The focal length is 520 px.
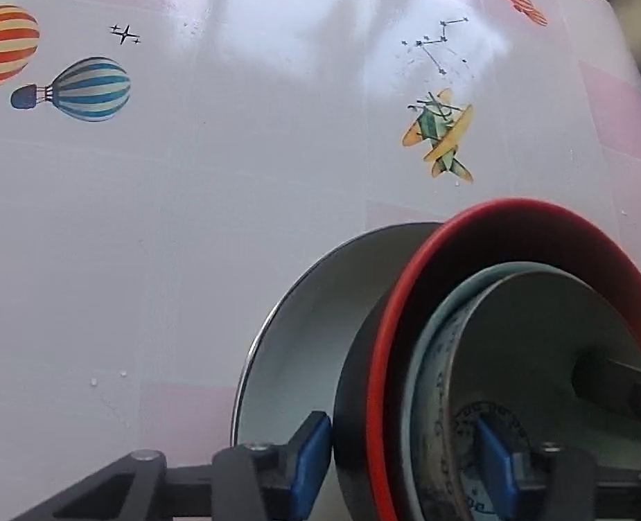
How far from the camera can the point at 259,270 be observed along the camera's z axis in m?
0.227

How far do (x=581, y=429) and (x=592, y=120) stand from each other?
0.947ft

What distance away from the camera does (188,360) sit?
203 millimetres

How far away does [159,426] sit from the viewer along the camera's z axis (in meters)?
0.189

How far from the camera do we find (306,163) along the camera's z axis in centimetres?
25.5

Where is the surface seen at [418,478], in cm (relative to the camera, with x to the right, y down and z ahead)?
(2.2, 5.1, 11.1)

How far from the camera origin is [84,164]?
215mm

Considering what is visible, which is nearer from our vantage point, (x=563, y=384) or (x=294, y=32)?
(x=563, y=384)

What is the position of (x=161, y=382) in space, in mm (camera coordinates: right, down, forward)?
(-64, 47, 196)

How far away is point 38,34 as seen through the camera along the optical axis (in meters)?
0.227

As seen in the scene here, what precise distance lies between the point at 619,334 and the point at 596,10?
0.445m

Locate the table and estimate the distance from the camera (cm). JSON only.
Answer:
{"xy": [191, 177], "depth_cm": 23.1}

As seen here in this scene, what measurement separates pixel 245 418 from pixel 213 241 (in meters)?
0.081

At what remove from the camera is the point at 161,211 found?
0.220 metres

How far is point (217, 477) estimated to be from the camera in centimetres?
8.9

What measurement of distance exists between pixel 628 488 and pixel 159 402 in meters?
0.168

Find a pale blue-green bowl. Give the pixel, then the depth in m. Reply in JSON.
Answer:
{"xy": [419, 357], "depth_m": 0.124}

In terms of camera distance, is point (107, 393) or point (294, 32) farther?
point (294, 32)

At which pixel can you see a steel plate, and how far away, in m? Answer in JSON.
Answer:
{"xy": [289, 330], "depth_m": 0.190}

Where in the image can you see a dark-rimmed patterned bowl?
(454,425)
